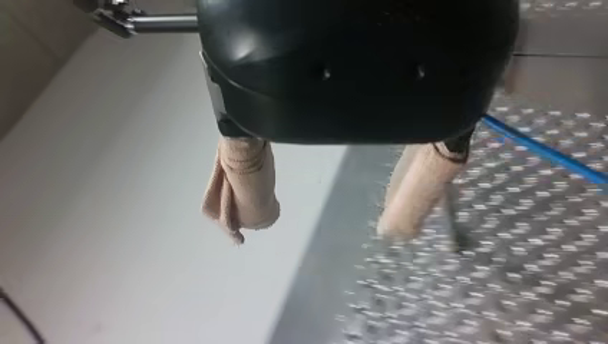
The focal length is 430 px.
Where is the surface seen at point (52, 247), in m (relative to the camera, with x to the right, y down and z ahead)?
(-0.874, 0.210, 1.489)

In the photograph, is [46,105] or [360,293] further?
[46,105]

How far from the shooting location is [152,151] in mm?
1614

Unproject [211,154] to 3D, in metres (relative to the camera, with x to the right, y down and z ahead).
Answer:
(-0.332, -0.107, 1.485)

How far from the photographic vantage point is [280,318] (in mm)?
332

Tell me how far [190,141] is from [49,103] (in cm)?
96.2

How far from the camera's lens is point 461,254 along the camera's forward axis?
0.315 metres

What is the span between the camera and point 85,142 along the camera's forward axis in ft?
5.835

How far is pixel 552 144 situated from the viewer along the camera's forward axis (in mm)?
340

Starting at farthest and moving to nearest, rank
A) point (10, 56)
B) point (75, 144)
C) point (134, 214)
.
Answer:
point (10, 56), point (75, 144), point (134, 214)

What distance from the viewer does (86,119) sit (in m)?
1.875

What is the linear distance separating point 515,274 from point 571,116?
145 millimetres

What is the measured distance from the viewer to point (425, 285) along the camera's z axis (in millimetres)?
310

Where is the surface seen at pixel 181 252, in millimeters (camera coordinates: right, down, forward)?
(-378, 200, 1292)

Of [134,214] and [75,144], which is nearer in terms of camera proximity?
[134,214]

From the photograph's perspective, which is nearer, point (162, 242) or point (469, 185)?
point (469, 185)

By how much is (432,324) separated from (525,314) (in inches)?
2.29

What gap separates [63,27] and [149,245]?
144.4cm

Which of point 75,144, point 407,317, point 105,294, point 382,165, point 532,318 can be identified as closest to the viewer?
point 532,318

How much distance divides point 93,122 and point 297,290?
70.40 inches

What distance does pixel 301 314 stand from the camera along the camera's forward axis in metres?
0.328

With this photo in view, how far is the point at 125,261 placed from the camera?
4.427 feet

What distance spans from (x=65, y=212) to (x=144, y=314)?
0.603 meters
